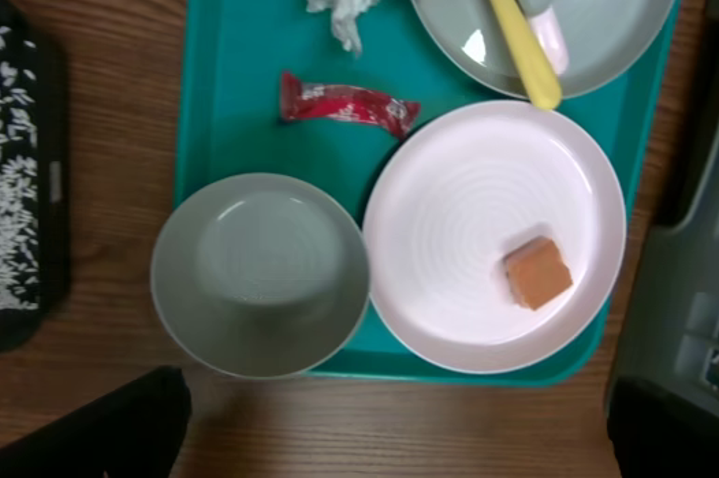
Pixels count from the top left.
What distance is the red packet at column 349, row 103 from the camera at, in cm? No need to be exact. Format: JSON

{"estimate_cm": 28}

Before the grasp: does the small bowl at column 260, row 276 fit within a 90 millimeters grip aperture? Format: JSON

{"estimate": false}

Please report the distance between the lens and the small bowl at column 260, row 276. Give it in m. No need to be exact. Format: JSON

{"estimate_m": 0.29}

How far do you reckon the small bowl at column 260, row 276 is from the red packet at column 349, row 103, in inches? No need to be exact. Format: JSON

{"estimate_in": 5}

